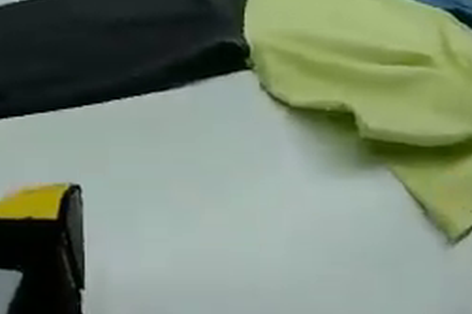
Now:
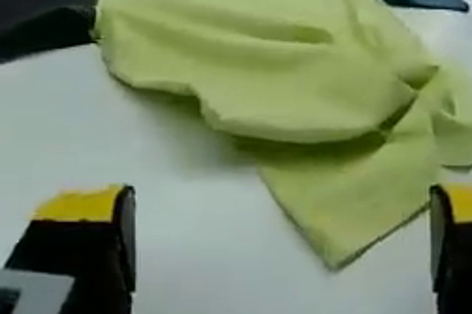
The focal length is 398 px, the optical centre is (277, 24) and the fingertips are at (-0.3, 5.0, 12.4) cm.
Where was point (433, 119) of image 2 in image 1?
out of view
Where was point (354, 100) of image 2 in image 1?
[457, 112]
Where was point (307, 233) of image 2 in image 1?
[433, 215]
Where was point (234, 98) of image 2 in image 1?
[371, 113]
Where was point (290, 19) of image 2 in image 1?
[396, 47]
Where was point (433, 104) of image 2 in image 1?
out of view
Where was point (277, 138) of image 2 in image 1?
[409, 142]
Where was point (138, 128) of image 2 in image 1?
[299, 140]
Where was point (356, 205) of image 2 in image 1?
[464, 194]
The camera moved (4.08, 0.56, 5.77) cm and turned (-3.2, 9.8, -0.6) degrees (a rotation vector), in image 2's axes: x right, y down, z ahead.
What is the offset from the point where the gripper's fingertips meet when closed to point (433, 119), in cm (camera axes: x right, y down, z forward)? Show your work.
In image 1: out of view, so can't triangulate
Estimated depth ~ 25.9 cm
Right of the camera ~ 11.0 cm
Down from the camera ~ 6.7 cm
Offset = (right, down, depth) - fingertips = (11.0, 6.7, 25.9) - (-0.3, 5.0, 12.4) = (11.3, 1.7, 13.5) cm
Between the fingers? no
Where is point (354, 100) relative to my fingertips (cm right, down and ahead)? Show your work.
In image 1: (457, 112)
Lens distortion: too large to triangulate
Estimated depth ~ 23.8 cm
Right of the camera ~ 4.7 cm
Down from the camera ~ 4.7 cm
Offset = (right, down, depth) - fingertips = (4.7, 4.7, 23.8) - (-0.3, 5.0, 12.4) = (5.0, -0.3, 11.4) cm
Between the fingers? no
